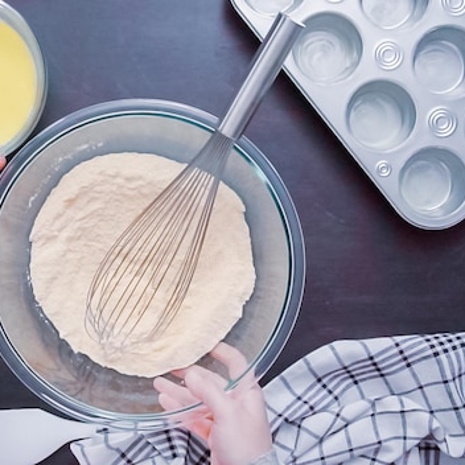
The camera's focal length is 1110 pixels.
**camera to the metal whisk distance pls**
Close to 0.924 m.

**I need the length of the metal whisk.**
I make the metal whisk about 0.313 m.

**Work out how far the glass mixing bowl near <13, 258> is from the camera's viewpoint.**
It's 0.933 m away.

